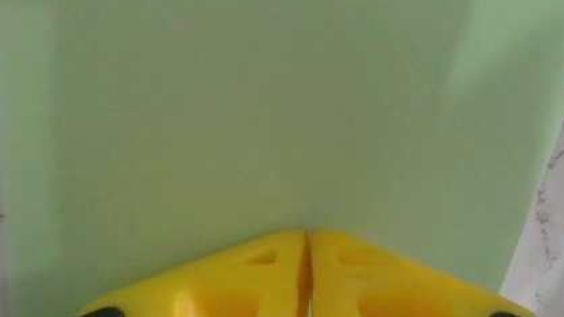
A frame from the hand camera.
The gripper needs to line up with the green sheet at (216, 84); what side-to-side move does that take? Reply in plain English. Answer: Lining my fingers up with the green sheet at (216, 84) takes a sideways move of 1.2 cm to the left.
